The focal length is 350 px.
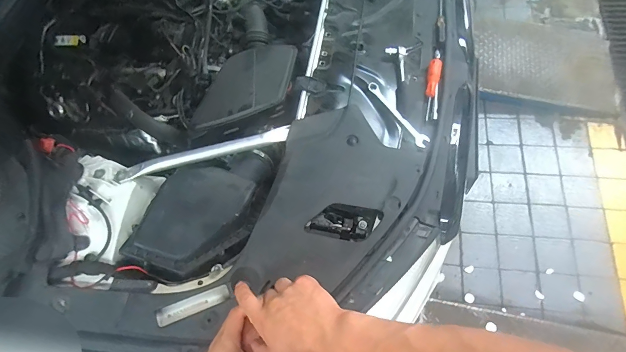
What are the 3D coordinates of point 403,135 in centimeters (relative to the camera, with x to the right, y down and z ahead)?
(21.1, -9.4, 80.6)

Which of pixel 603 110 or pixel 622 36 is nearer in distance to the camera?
pixel 603 110

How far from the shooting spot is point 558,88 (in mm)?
1738

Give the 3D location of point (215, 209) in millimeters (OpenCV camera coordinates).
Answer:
(-205, 71, 729)

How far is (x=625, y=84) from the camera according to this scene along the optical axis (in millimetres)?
1885

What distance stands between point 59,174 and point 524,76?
6.458 feet

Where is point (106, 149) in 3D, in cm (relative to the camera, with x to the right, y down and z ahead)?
(-62.1, -8.1, 104.7)

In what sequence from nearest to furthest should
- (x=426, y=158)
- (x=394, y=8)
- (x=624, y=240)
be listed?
(x=426, y=158) < (x=394, y=8) < (x=624, y=240)

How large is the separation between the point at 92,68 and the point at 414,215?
0.92 m

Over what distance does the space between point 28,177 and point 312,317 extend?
2.359 ft

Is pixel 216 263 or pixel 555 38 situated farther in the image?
pixel 555 38

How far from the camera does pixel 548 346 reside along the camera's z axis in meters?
0.31

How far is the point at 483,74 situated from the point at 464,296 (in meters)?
1.08

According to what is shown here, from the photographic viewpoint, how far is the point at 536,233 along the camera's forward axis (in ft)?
5.12

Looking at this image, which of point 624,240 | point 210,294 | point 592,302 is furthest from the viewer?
point 624,240

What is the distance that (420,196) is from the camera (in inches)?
29.83

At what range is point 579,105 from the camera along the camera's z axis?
1.72 m

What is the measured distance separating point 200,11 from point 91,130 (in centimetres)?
46.9

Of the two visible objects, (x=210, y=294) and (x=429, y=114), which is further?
(x=429, y=114)

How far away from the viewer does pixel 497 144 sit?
1732 mm

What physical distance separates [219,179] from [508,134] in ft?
5.11

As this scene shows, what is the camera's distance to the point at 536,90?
5.704 feet

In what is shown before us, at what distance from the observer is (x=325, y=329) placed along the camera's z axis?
1.226 ft
